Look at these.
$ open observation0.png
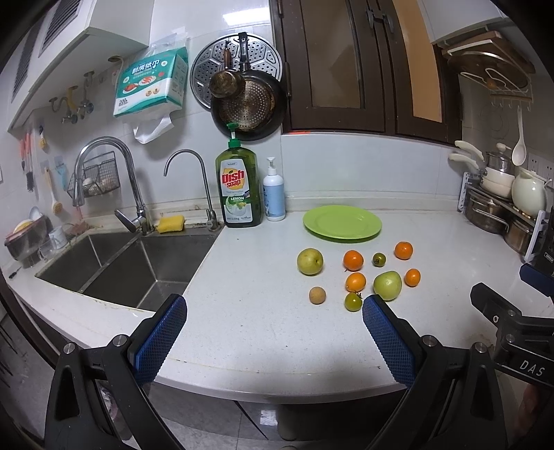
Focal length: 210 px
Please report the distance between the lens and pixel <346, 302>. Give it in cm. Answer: It's roughly 30 cm from the lens.
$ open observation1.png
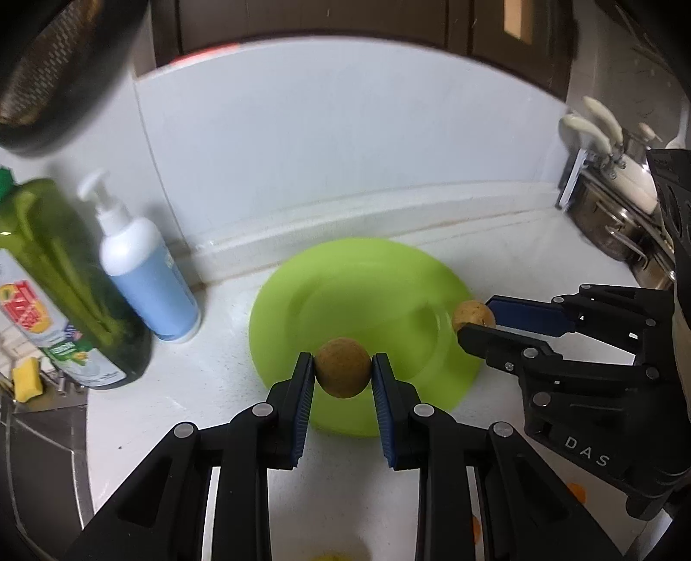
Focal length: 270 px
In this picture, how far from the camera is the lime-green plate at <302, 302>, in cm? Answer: Close to 26 cm.
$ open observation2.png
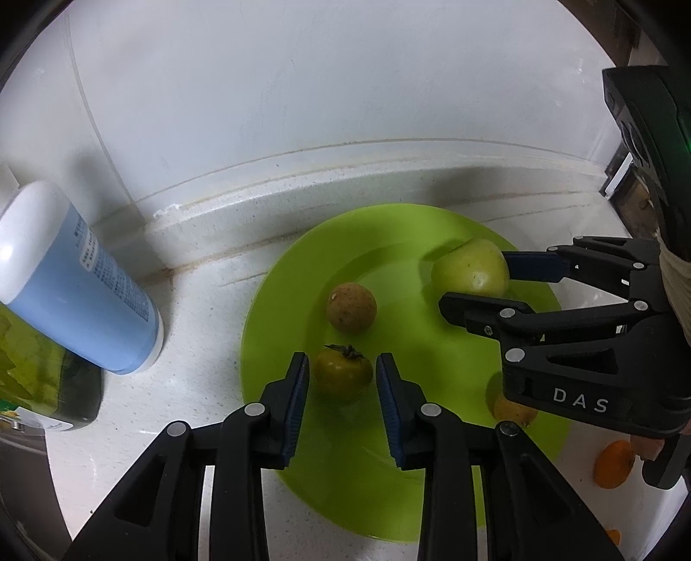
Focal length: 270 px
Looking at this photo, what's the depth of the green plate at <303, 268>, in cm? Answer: The green plate at <303, 268> sits about 16 cm away.
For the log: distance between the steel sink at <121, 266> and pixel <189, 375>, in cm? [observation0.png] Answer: roughly 52 cm
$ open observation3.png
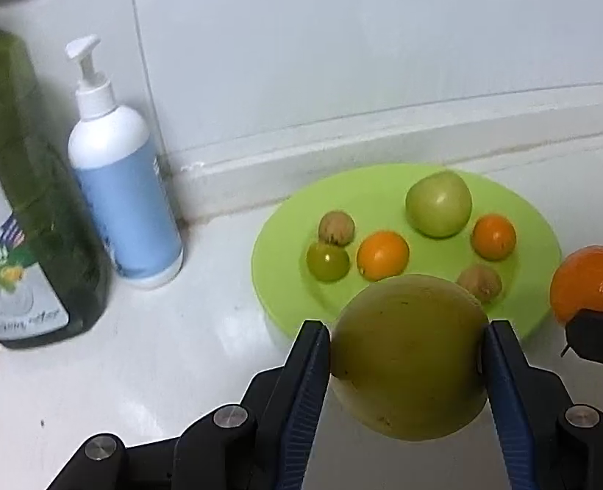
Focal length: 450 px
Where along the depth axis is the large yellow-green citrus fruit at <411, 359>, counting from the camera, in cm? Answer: Roughly 10 cm.
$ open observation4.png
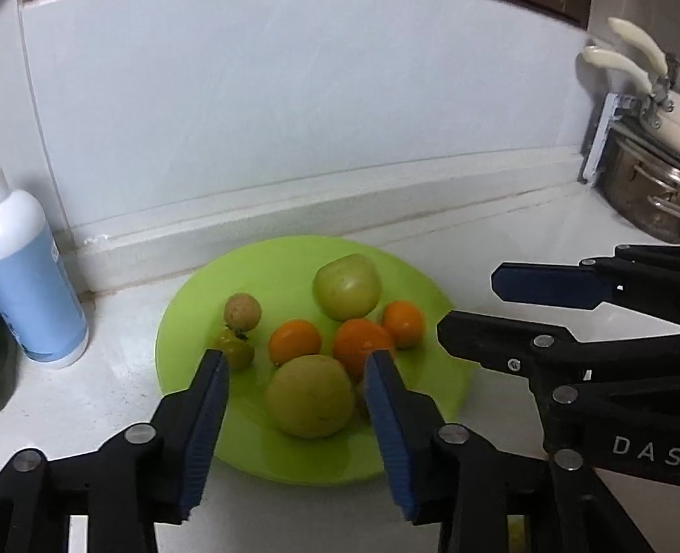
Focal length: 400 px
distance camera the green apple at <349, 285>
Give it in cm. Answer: 28 cm.
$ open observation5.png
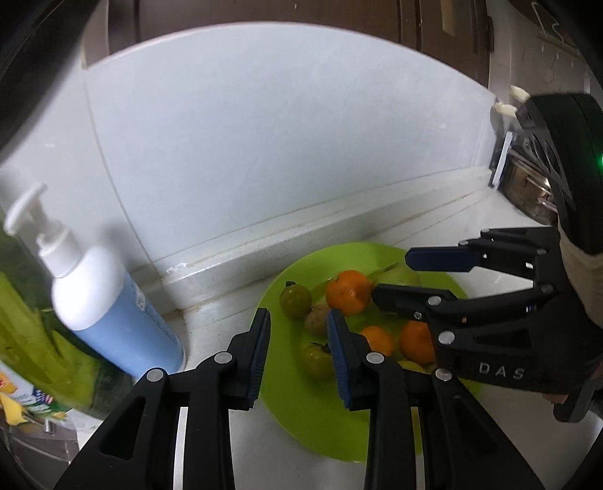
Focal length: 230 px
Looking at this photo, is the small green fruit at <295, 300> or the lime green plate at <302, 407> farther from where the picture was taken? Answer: It's the small green fruit.
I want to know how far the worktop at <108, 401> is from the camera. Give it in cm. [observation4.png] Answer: Somewhere near 23 cm.
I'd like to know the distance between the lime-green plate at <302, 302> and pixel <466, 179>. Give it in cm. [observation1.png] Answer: About 29 cm apart.
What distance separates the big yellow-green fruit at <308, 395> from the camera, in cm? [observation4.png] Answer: Depth: 20 cm.
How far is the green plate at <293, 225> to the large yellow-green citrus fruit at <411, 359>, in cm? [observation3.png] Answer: ~25 cm
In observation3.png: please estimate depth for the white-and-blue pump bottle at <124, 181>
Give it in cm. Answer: I'd say 28 cm.
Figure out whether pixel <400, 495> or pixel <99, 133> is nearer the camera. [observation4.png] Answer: Pixel <400, 495> is in front.
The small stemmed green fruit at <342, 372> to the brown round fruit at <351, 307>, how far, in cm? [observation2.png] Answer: Roughly 4 cm.
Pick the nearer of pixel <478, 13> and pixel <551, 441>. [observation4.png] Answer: Pixel <551, 441> is in front.
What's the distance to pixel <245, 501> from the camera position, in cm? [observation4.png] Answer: The depth is 19 cm.
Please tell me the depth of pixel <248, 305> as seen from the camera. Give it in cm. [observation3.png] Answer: Roughly 31 cm from the viewpoint.
